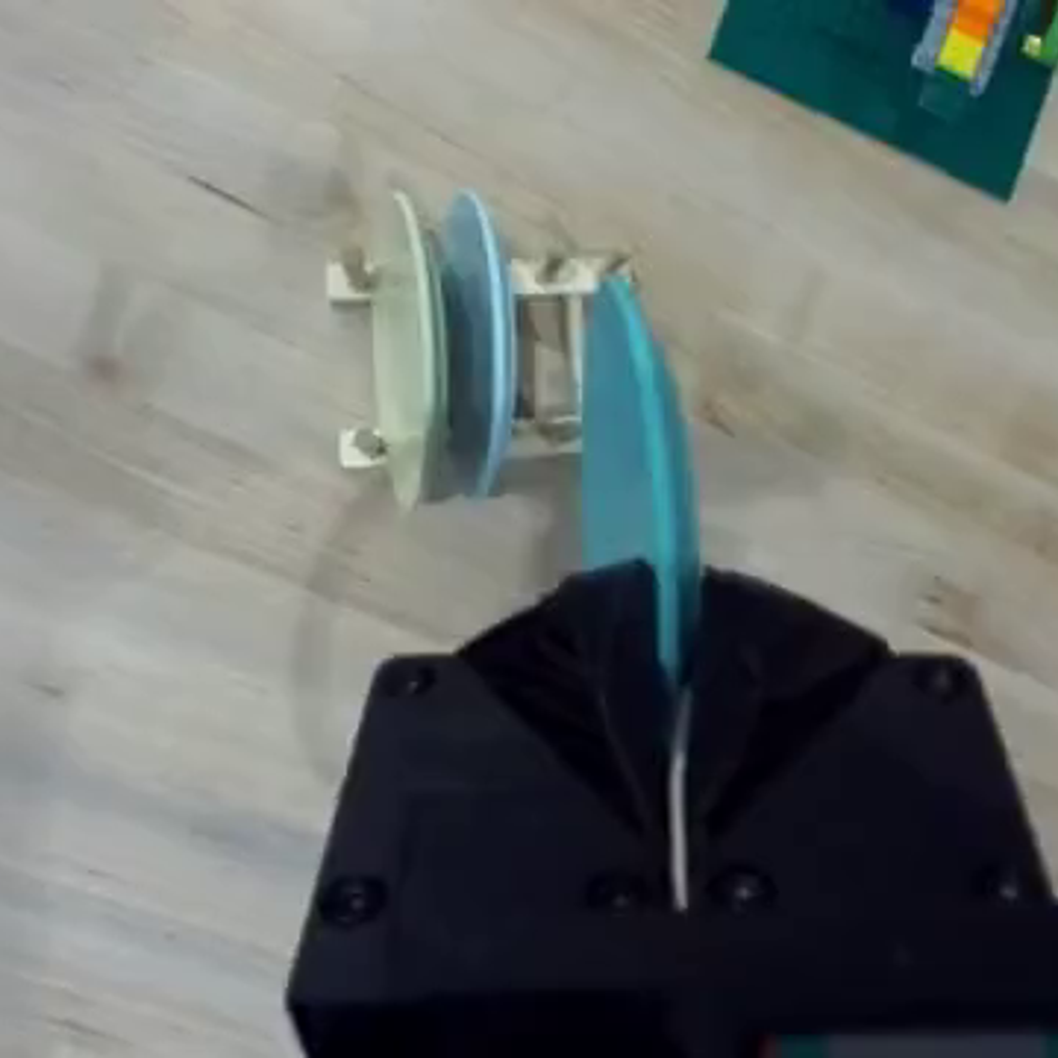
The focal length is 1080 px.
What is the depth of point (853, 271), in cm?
50.1
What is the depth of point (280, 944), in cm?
45.3
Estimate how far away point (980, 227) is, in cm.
51.5
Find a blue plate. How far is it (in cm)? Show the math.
Position in the image: (480, 295)
Edge pixels: (475, 194), (485, 494)
Size in the image = √((485 − 475)² + (494 − 194)²) = 300 px
Real size ≈ 10.3 cm
Distance from the camera = focal length × real size ÷ size in the image = 1080 × 10.3 ÷ 300 = 37.1 cm
